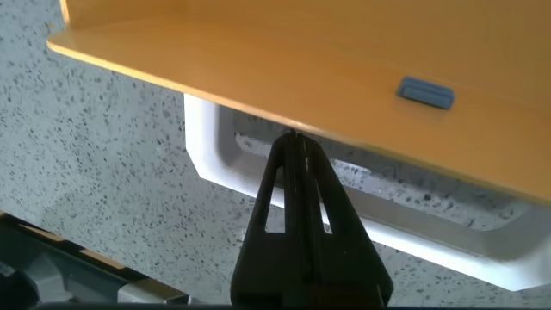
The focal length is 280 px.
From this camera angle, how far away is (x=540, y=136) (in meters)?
0.10

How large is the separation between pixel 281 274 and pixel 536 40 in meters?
0.12

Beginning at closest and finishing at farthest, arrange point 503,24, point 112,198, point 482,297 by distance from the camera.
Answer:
1. point 503,24
2. point 482,297
3. point 112,198

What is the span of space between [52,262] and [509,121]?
460mm

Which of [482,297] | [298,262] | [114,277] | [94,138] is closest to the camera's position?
[298,262]

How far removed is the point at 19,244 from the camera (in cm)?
34.8

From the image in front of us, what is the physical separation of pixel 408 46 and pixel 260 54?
0.196 feet

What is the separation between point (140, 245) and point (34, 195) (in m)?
0.11

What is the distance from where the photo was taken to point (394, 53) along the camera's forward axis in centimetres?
11.4

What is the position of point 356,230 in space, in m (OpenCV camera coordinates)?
(0.025, 0.022, 0.084)

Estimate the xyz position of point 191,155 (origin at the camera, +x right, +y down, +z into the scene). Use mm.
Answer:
(-46, -2, 158)

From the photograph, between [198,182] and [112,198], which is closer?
[198,182]

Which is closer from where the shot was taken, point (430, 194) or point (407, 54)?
point (407, 54)

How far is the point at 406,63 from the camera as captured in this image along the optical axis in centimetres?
11.5

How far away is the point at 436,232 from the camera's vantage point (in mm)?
135

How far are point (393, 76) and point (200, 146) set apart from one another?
0.10 metres

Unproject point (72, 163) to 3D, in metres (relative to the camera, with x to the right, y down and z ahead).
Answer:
(-0.147, 0.004, 0.203)

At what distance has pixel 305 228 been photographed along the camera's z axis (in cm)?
8.4

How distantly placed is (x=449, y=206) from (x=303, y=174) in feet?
0.27

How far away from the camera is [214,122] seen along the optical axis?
14.6 cm

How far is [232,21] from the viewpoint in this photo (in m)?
0.13

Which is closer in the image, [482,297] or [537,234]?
[537,234]

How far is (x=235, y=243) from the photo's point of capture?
0.19 metres
